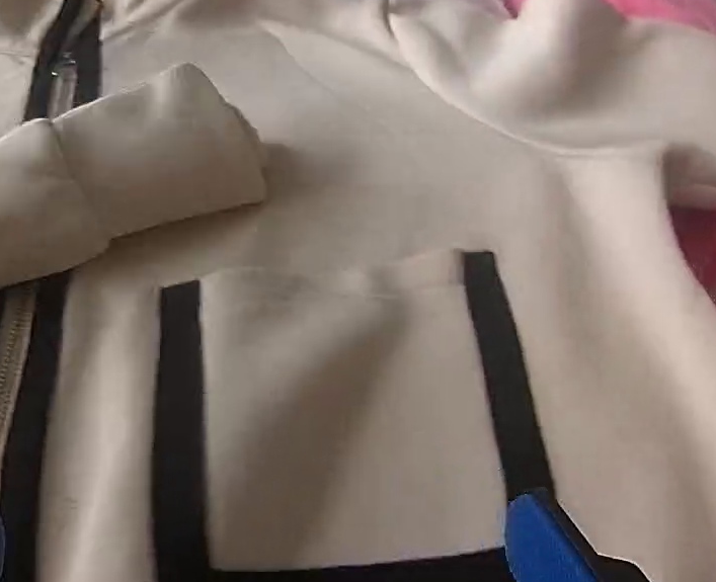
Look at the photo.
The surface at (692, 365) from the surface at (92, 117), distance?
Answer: Approximately 24.0 centimeters.
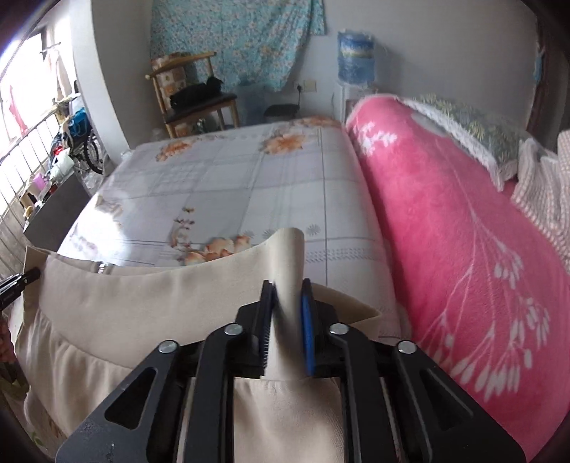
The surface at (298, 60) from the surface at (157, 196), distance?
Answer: Approximately 151.0 centimeters.
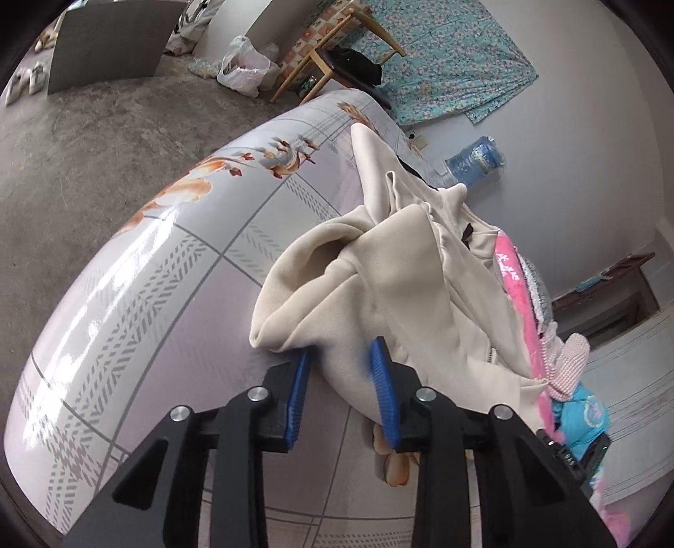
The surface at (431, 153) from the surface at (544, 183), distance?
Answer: Approximately 103.0 centimeters.
